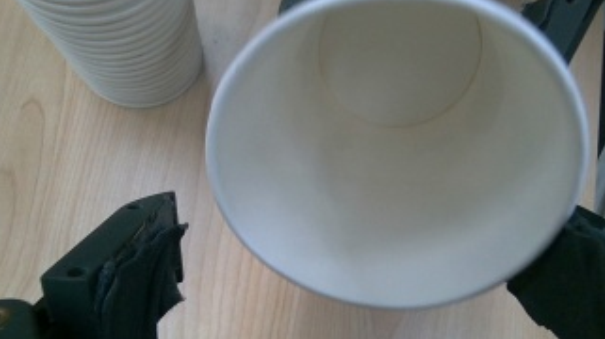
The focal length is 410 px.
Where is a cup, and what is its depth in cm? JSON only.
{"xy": [398, 144], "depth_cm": 13.7}
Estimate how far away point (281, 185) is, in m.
0.11
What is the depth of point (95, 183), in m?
0.23
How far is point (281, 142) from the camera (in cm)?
11.6
